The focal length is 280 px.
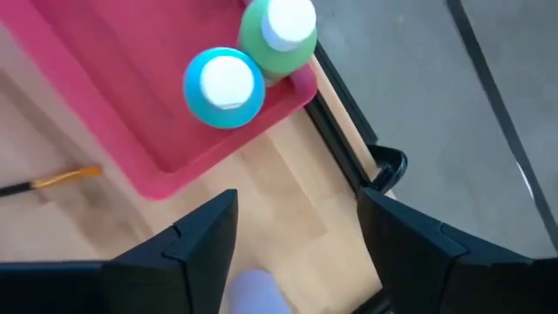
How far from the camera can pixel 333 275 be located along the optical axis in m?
0.358

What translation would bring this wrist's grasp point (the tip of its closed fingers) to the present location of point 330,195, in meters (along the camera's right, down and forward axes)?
(0.055, 0.032, 0.239)

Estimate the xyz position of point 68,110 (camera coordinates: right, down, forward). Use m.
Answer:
(-0.206, -0.043, 0.277)

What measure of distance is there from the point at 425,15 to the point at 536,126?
0.870 meters

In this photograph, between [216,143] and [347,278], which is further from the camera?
[347,278]

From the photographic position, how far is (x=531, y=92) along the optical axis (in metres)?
1.455

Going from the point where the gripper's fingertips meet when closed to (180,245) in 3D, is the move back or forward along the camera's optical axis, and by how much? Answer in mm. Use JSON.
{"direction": "back", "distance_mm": 46}

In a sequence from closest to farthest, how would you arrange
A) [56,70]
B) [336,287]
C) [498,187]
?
1. [56,70]
2. [336,287]
3. [498,187]

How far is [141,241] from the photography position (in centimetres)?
30.5

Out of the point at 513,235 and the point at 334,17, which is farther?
the point at 513,235

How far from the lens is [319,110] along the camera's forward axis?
317 millimetres

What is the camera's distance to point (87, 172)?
28.3cm

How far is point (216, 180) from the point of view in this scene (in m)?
0.316

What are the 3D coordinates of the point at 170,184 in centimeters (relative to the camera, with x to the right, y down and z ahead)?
(-9.8, 2.7, 25.9)

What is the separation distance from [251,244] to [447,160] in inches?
53.18

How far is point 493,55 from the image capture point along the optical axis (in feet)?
4.538

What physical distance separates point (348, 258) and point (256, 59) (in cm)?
28.4

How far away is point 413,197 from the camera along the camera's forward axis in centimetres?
134.9

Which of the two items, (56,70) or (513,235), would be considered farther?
(513,235)

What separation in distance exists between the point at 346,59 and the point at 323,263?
1044 mm

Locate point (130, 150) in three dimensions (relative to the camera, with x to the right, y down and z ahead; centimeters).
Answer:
(-13.7, -0.4, 26.2)

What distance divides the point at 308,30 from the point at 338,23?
3.832 ft

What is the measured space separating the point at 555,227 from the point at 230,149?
211.4 cm

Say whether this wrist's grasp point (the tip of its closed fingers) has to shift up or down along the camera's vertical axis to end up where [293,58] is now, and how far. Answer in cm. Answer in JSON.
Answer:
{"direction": "up", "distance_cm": 7.9}

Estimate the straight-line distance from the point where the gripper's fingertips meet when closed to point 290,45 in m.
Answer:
0.095

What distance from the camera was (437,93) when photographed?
1325mm

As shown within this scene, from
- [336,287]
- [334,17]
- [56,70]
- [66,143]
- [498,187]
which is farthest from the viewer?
[498,187]
